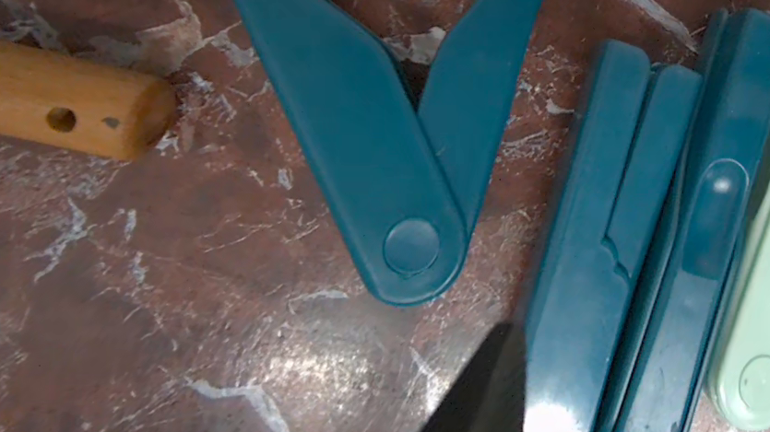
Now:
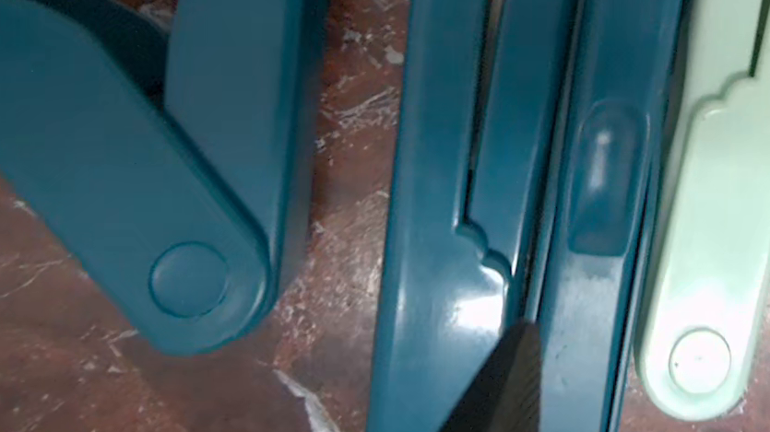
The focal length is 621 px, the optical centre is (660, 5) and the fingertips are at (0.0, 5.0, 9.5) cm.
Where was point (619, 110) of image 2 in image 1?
[734, 169]
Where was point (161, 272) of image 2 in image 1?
[394, 235]
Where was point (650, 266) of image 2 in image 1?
[733, 299]
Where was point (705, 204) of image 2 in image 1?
out of view
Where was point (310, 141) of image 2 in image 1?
[493, 160]
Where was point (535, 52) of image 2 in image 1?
[671, 121]
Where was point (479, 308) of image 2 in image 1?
[606, 306]
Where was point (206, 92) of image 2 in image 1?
[448, 110]
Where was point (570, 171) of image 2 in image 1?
[688, 212]
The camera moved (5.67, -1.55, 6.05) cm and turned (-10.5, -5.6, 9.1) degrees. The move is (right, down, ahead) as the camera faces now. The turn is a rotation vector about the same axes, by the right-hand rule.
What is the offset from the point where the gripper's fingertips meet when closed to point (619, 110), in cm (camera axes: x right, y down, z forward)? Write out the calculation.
Match in image 1: (734, 169)
Lens distortion: small
Corrected for the turn = (734, 169) rotated by (10.5, 5.6, -9.1) degrees = (809, 36)
Disparity in x = 809 - 619 = 190 px
Pixels from centre = 809 - 660 = 149 px
Depth = (focal length · move right - pixels from centre · move ahead) / disparity = (621 · 5.67 - 149 · 6.05) / 190 = (3521.07 - 901.45) / 190 = 2619.62 / 190 = 13.8 cm
Right of the camera = (x - centre x) · depth / focal length = (619 - 660) · 13.8 / 621 = -0.9 cm
Down from the camera = (y - centre y) · depth / focal length = (110 - 5) · 13.8 / 621 = 2.3 cm
Offset = (right, down, depth) - fingertips = (-0.9, 2.3, 13.8) - (0.0, 5.0, 9.5) = (-0.9, -2.7, 4.3) cm
Would closing now pinch that exact spot? no
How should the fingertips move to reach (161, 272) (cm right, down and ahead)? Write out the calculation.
Match in image 1: (394, 235)
Lens distortion: small
Corrected for the turn = (394, 235) rotated by (10.5, 5.6, -9.1) degrees = (502, 138)
Disparity in x = 502 - 161 = 341 px
Pixels from centre = 502 - 660 = -158 px
Depth = (focal length · move right - pixels from centre · move ahead) / disparity = (621 · 5.67 - (-158) · 6.05) / 341 = (3521.07 - (-955.9)) / 341 = 4476.97 / 341 = 13.1 cm
Right of the camera ≈ -10.6 cm
Down from the camera ≈ 5.3 cm
Offset = (right, down, depth) - fingertips = (-10.6, 5.3, 13.1) - (0.0, 5.0, 9.5) = (-10.6, 0.3, 3.6) cm
Would closing now pinch that exact spot? no
